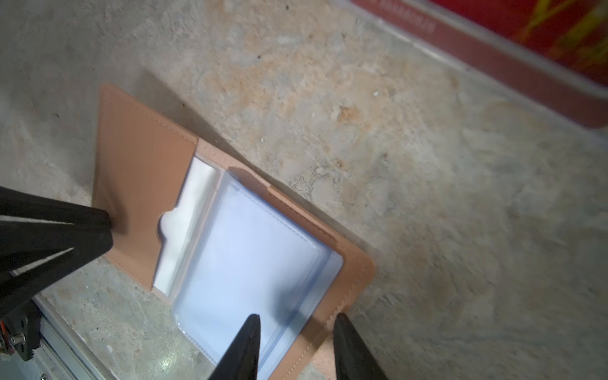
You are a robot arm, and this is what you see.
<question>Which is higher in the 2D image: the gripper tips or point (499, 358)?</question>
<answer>the gripper tips</answer>
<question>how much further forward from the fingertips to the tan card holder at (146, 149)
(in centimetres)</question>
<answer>5.8 cm</answer>
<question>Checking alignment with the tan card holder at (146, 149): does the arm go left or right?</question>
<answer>left</answer>
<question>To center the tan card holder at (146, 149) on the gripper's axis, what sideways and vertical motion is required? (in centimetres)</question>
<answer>left 8.0 cm, then up 6.0 cm</answer>
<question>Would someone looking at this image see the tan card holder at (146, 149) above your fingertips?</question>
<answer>yes</answer>
